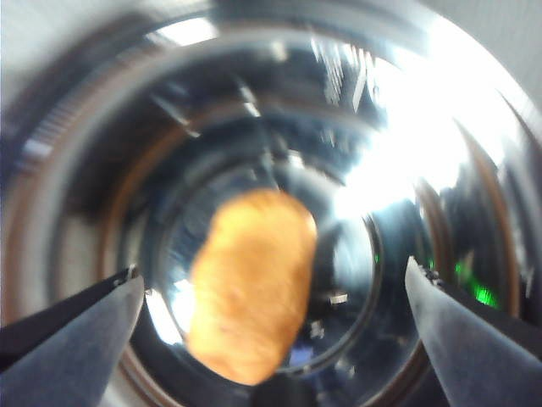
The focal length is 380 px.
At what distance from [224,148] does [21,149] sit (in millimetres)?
106

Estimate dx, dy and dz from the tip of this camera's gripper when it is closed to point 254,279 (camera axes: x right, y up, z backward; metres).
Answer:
(-0.009, -0.006, -0.022)

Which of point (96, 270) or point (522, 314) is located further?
point (96, 270)

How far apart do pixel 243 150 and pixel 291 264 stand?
0.341 feet

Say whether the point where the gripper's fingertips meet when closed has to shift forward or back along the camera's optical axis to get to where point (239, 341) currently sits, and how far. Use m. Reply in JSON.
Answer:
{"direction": "forward", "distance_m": 0.021}

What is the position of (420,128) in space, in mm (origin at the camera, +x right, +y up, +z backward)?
(66, 34, -177)

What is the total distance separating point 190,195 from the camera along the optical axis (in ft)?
0.786

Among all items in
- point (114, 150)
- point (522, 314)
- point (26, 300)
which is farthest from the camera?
point (114, 150)

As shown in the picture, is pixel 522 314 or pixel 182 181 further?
pixel 182 181

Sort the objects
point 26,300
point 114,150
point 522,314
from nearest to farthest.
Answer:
1. point 522,314
2. point 26,300
3. point 114,150

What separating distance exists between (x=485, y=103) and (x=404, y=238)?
0.300ft

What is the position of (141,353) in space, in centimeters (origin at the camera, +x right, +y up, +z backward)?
(-7.6, -8.4, -21.4)

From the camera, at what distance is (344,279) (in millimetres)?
229

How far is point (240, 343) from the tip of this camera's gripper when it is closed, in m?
0.041

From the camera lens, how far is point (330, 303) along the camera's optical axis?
0.227 m

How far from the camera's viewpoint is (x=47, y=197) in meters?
0.165

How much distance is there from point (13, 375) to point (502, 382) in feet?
0.339

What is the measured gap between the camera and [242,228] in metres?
0.162

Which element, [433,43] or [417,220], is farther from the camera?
[417,220]

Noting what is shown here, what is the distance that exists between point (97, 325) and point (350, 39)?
5.44 inches

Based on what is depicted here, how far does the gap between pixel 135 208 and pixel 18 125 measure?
0.074 metres

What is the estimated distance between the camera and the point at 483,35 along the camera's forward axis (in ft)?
0.880

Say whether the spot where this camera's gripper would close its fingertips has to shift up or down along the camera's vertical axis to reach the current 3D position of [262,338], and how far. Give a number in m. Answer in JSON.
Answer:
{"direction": "down", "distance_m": 0.029}

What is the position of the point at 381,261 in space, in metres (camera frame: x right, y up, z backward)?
(0.060, -0.035, -0.223)

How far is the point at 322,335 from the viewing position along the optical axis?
0.730 feet

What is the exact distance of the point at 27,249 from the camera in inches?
6.39

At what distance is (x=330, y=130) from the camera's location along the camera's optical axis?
0.218m
